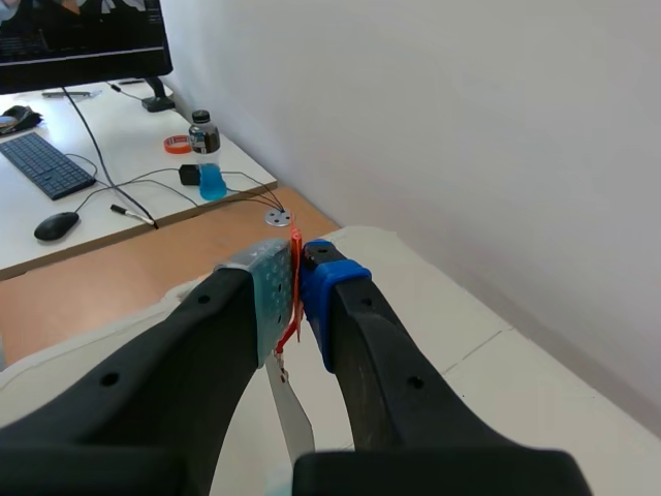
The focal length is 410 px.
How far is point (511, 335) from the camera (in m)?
0.487
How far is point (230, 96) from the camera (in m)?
1.234
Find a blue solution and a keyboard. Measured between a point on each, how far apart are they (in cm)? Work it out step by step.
Blue solution: pixel (212, 183), depth: about 103.5 cm
Keyboard: pixel (54, 173), depth: about 108.5 cm
Gap in the image plane: about 45.1 cm
Depth gap = 108.5 - 103.5 = 5.0 cm
Distance = sqrt(gap in the image plane^2 + depth gap^2) = sqrt(45.1^2 + 5.0^2) = 45.4 cm
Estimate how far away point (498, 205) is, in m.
0.617
